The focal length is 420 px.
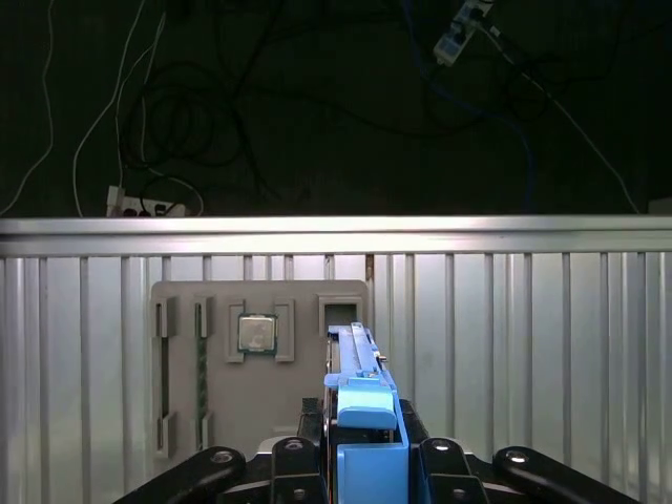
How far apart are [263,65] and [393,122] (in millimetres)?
418

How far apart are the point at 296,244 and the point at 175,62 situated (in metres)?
1.076

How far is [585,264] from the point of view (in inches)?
16.29

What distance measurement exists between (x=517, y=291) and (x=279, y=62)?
1.065 meters

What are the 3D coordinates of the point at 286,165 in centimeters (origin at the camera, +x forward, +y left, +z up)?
(122.5, 14.8, 27.2)

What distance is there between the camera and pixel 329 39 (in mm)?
1215

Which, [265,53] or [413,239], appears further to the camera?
[265,53]

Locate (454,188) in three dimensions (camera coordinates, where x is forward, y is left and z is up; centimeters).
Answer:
(124.4, -35.4, 20.7)

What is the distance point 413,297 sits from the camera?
40.8 cm

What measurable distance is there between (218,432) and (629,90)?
1.482m

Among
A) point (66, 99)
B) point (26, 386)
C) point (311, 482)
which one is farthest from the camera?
point (66, 99)

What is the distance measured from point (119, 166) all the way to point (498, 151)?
1.129 meters

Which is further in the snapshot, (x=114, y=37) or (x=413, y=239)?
(x=114, y=37)

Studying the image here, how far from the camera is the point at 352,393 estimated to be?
136 mm

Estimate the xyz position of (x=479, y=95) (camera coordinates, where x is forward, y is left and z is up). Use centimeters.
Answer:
(123.6, -42.8, 48.7)

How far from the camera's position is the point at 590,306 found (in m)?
0.414

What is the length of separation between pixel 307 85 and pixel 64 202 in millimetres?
794

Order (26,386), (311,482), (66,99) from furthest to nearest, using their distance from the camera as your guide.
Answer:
(66,99)
(26,386)
(311,482)

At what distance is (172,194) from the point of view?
4.000 feet

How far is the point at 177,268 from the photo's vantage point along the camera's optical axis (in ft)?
1.311

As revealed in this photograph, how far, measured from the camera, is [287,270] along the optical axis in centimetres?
40.3

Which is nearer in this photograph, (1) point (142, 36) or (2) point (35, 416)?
(2) point (35, 416)

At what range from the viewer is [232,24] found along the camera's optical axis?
121.0 cm
